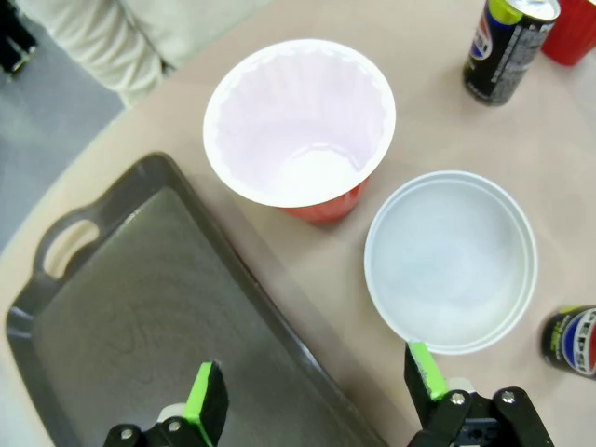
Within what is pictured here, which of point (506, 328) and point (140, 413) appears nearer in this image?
point (506, 328)

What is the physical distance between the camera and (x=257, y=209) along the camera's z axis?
25.2 cm

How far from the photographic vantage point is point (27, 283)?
0.881ft

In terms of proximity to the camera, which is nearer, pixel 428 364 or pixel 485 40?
pixel 428 364

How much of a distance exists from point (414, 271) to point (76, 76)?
5.942ft

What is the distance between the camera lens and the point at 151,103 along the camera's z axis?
285 mm

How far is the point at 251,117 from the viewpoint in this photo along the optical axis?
20.0cm

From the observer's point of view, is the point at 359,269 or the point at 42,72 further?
the point at 42,72

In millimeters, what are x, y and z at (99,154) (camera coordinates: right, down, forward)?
(-206, -88, 286)

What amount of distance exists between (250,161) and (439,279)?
0.499ft

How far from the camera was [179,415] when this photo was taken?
94mm

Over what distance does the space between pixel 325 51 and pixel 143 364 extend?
271 mm

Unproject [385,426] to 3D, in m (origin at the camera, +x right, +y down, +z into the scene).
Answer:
(0.059, 0.136, 0.218)

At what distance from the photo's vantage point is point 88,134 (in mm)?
1199

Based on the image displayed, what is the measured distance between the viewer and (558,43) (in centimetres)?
21.0

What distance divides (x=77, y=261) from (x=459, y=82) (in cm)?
38.3

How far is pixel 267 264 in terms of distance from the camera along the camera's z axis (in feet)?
0.810

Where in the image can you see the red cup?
(298,122)
